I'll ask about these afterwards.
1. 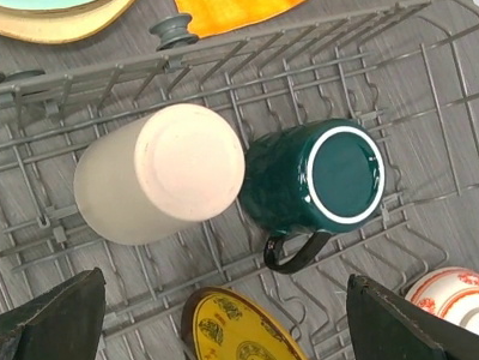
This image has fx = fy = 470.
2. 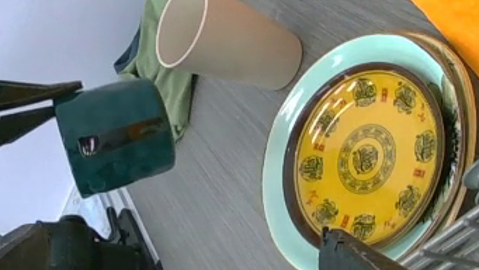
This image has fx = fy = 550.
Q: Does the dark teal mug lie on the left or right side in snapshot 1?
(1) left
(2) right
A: (2)
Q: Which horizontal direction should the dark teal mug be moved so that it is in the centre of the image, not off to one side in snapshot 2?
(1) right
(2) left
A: (1)
